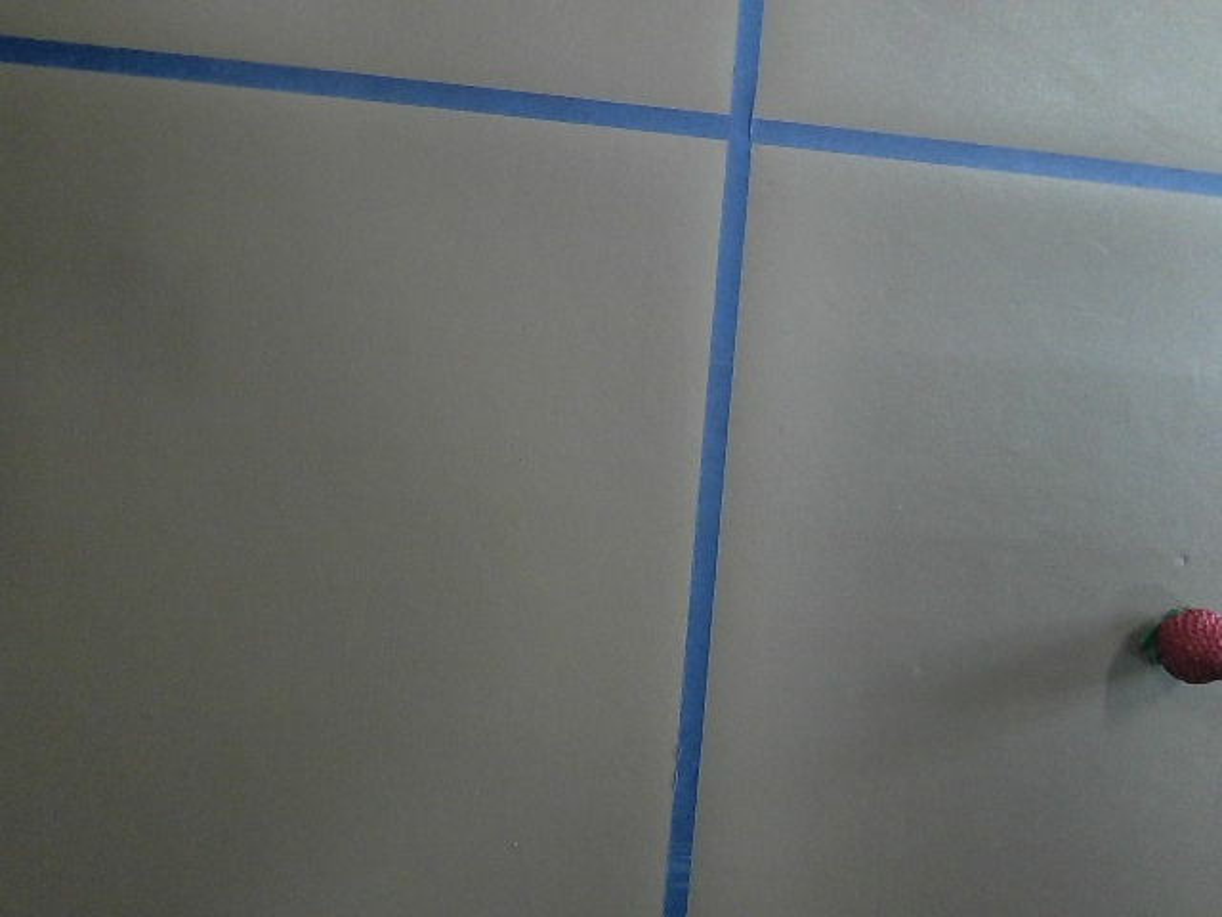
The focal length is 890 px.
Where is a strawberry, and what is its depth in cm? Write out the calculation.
Pixel: (1186, 640)
Edges: (1183, 608), (1183, 681)
Span in the image = 681 - 608 = 73 px
Real span ≈ 2.9 cm
Depth = focal length · real span / span in the image = 890 · 2.9 / 73 = 35.4 cm
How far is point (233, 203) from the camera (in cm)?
33.7
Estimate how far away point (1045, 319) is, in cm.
36.7
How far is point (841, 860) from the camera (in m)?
0.369
